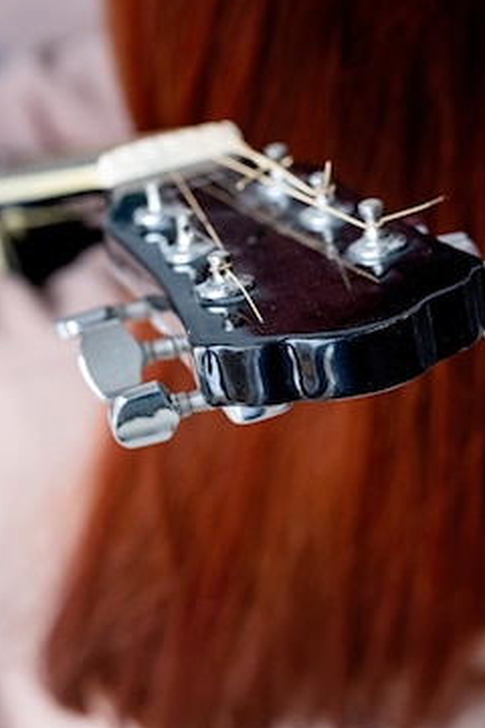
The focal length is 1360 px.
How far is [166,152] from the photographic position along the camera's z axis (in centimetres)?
33

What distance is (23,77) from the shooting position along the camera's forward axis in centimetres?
87

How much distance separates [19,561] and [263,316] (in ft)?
1.14

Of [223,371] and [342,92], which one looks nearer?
[223,371]

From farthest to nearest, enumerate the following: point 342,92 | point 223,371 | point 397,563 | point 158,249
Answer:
point 397,563 > point 342,92 > point 158,249 > point 223,371

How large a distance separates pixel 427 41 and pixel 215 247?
0.19 m

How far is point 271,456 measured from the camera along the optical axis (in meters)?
0.49

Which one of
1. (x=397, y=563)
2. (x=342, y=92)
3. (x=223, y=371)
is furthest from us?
(x=397, y=563)

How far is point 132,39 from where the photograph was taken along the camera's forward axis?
1.73 ft

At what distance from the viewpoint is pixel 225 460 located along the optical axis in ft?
1.63

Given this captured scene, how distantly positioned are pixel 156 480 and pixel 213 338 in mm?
272

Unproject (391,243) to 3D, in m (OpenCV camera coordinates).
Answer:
(0.03, -0.02, 0.27)

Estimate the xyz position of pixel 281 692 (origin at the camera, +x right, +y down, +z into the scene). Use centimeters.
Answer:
(2, 14, 59)

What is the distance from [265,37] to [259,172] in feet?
0.51

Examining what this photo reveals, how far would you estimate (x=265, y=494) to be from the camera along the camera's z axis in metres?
0.50

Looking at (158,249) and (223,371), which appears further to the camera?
(158,249)

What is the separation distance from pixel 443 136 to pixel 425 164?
0.01 metres

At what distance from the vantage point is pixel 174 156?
0.33 metres

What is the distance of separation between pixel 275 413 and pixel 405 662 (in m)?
0.36

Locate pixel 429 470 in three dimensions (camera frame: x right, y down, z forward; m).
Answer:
(0.07, 0.04, 0.49)

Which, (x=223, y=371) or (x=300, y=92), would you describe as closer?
(x=223, y=371)

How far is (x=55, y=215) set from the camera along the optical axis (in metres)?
0.60

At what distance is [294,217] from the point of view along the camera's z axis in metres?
0.29
